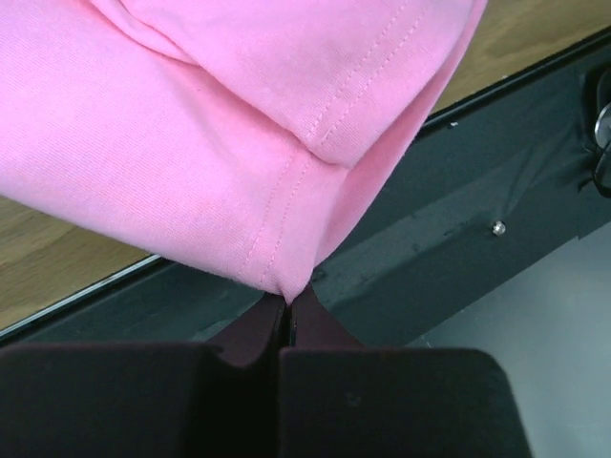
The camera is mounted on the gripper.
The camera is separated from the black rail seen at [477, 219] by 22.8cm.
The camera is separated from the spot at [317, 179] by 14.3cm.
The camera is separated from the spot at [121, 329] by 17.2cm.
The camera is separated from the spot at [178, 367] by 3.3cm.
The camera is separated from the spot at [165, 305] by 17.6cm.
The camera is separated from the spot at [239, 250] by 12.9cm.
